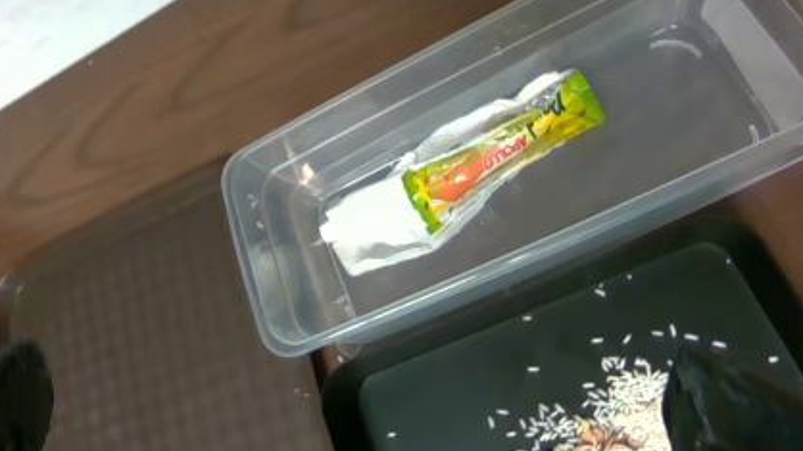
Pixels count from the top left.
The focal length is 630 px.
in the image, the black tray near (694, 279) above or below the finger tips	above
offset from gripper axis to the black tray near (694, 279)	20.2 cm to the right, then 14.0 cm down
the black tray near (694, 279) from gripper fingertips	34.0 cm
